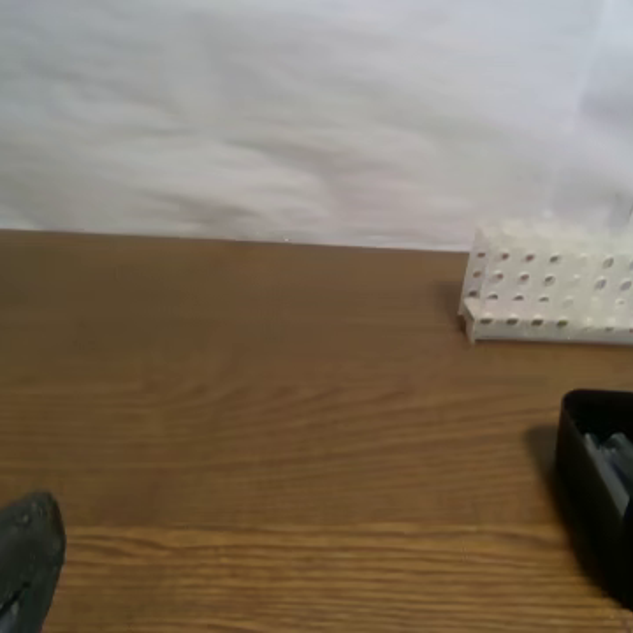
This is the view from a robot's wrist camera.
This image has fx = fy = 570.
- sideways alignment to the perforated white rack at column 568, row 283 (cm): 17 to the right
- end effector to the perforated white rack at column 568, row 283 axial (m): 0.37
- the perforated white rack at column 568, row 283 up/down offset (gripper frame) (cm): 11 down
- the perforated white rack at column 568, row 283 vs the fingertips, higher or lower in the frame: higher
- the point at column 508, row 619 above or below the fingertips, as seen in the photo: below
